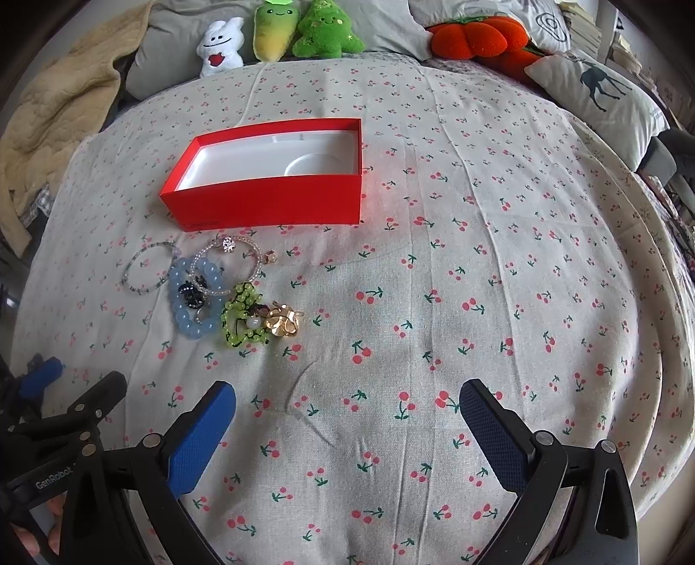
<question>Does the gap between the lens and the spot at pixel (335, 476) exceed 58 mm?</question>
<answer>yes</answer>
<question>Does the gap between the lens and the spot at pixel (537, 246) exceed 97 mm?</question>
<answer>yes</answer>
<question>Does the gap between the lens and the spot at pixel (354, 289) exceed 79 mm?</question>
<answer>yes</answer>
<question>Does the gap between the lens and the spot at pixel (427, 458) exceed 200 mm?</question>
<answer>no</answer>
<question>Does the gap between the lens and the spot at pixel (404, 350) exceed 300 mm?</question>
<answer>no</answer>
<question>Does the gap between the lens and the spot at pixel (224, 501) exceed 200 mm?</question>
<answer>no</answer>
